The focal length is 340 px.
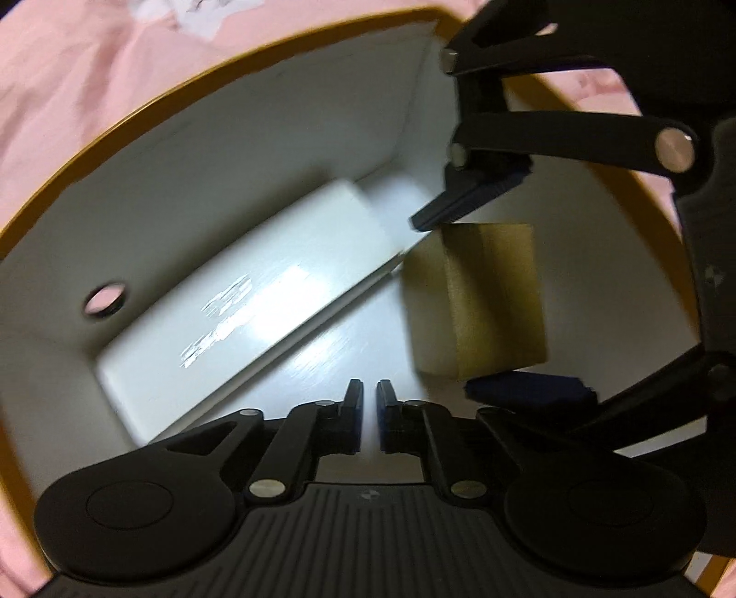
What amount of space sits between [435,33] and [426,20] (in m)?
0.010

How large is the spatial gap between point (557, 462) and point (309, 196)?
0.542ft

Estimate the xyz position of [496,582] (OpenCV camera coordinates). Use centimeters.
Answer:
(1.9, 4.2, 3.7)

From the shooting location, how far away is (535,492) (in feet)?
0.181

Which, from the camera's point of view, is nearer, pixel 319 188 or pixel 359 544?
pixel 359 544

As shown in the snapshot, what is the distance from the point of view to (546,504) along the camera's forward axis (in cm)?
5.1

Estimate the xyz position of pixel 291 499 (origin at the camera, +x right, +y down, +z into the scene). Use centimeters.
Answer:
(-1.6, 3.9, 6.1)

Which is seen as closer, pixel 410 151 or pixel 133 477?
pixel 133 477

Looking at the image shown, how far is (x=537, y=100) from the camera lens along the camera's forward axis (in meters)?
0.114

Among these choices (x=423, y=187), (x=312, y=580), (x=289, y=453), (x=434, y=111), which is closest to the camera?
(x=312, y=580)

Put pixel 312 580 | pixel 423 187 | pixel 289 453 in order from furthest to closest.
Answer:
pixel 423 187 > pixel 289 453 > pixel 312 580

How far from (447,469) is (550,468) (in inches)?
0.92

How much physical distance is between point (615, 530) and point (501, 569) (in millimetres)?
23

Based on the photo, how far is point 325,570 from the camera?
0.136 feet

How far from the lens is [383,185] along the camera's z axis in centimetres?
20.3

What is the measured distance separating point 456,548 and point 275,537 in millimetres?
31

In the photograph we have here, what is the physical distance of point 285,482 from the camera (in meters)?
0.064

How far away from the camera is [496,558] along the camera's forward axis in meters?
0.042

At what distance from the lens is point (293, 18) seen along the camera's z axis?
0.225 metres

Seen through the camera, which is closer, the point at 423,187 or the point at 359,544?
the point at 359,544

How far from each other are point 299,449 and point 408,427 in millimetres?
36

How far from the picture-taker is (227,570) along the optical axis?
3.9 cm

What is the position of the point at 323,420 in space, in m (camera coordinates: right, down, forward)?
(-0.014, 0.034, 0.097)
